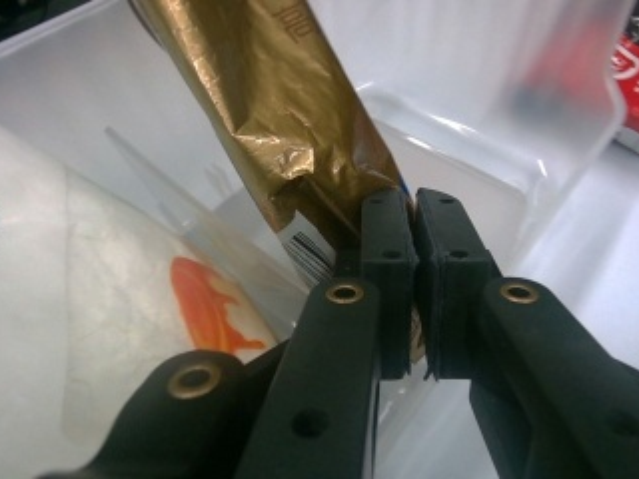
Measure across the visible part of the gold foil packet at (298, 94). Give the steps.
Real size ≈ 3.2 cm
Edges: (221, 142), (342, 67)
Size in the image = √((342 - 221)² + (142 - 67)²) = 142 px
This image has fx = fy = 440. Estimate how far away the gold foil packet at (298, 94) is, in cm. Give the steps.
Depth = focal length × real size / size in the image = 440 × 3.2 / 142 = 9.9 cm
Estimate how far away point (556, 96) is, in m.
0.18
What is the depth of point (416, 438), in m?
0.15
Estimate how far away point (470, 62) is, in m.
0.20
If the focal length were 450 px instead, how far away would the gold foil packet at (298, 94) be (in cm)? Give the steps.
Depth = focal length × real size / size in the image = 450 × 3.2 / 142 = 10.1 cm
